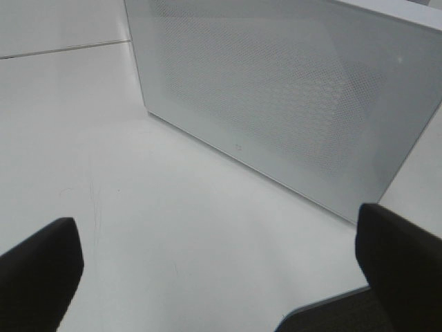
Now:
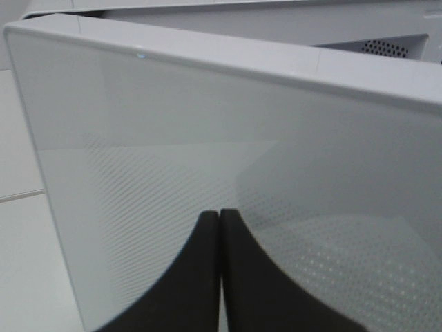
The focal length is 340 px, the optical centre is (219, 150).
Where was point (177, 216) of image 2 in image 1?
[183, 22]
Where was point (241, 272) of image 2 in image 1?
on the gripper
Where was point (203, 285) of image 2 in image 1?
on the gripper
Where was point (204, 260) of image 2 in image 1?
on the gripper
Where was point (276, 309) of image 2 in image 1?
on the gripper
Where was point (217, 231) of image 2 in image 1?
on the gripper
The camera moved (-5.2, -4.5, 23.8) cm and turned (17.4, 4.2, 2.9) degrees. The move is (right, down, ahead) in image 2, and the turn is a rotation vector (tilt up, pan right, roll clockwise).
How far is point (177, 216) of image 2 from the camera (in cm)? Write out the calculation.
Match in image 1: (183, 22)
Lens distortion: small
Without the rotation = (183, 22) rotated by (-17.4, -4.2, -2.9) degrees = (157, 133)
Parallax in y = 133 - 216 = -83 px
Pixels from centre = 133 - 150 = -17 px
Depth = (focal length × move down - pixels from centre × move ahead) / parallax = (340 × (-4.5) - (-17) × 23.8) / (-83) = (-1530 - (-404.6)) / (-83) = -1125.4 / (-83) = 13.6 cm
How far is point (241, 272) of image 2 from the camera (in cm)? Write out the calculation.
Match in image 1: it moves with the camera, so can't triangulate
Depth ≈ 8.0 cm
